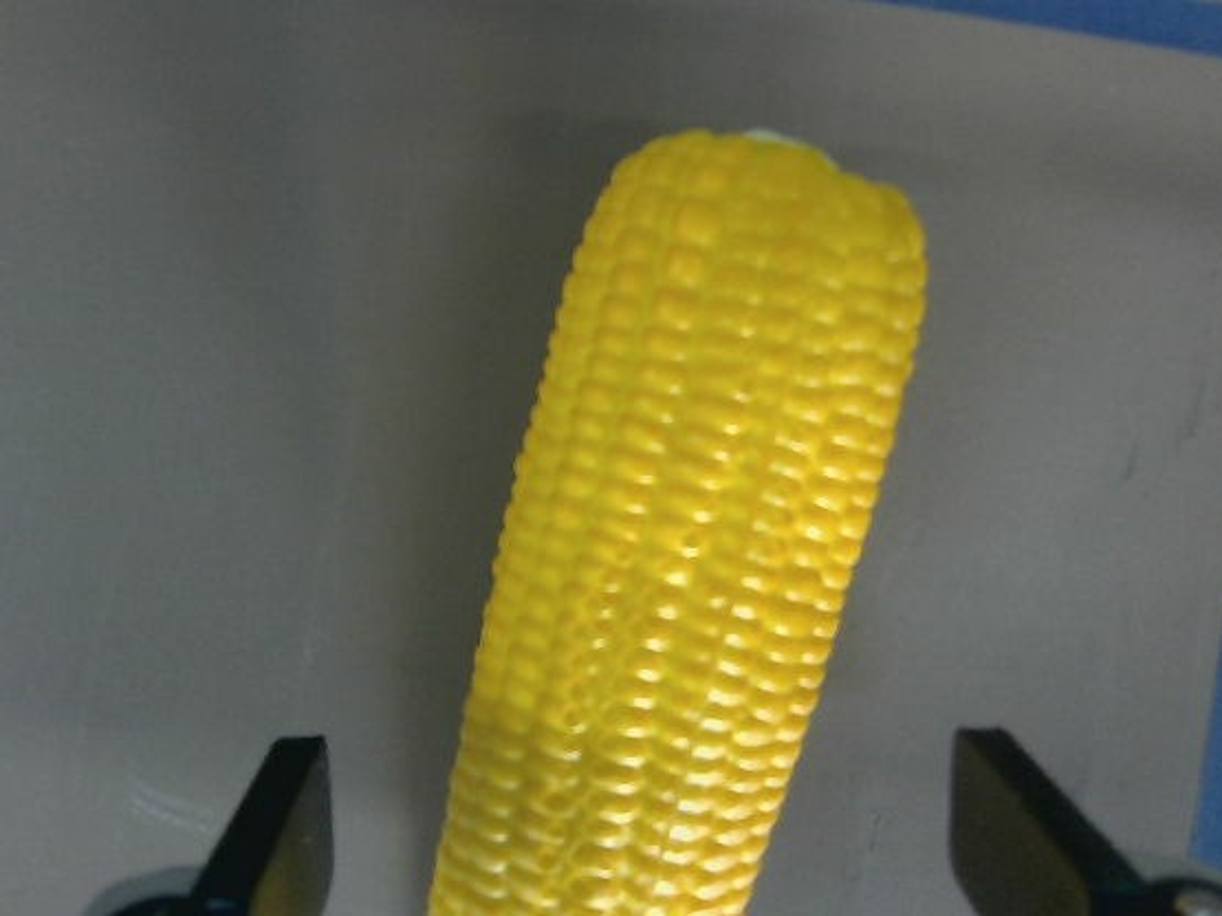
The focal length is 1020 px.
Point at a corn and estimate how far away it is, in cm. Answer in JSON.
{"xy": [701, 465], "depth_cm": 13.1}
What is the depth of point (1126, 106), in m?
0.18
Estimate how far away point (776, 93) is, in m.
0.18
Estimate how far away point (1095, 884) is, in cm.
11.0
